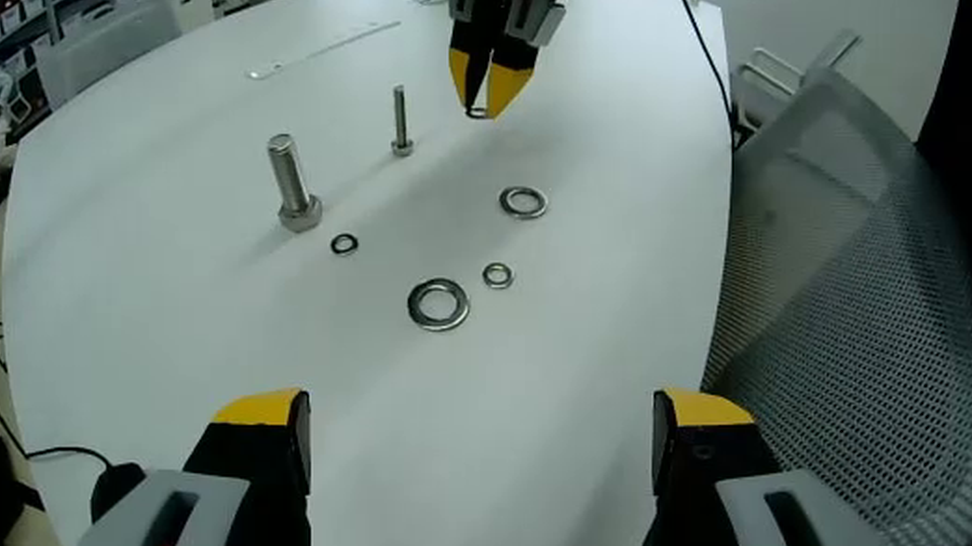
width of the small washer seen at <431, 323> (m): 0.035
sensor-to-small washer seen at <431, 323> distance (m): 0.216
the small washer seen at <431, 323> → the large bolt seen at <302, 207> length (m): 0.124
